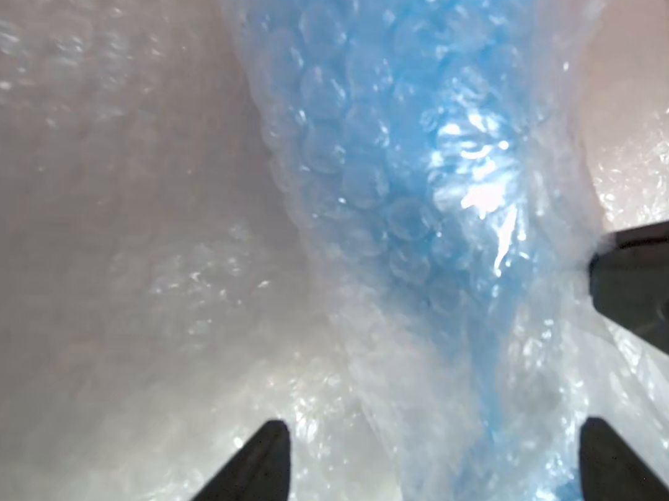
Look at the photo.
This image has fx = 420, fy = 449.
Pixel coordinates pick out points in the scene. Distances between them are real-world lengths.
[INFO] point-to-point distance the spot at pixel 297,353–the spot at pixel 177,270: 4.9 centimetres
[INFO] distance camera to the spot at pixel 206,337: 15.4 centimetres
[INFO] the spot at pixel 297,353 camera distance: 16.3 centimetres
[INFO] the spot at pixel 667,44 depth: 23.6 centimetres
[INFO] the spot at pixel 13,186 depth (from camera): 13.6 centimetres
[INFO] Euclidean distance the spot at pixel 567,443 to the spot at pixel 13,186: 16.8 centimetres
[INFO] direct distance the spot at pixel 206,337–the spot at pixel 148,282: 2.4 centimetres
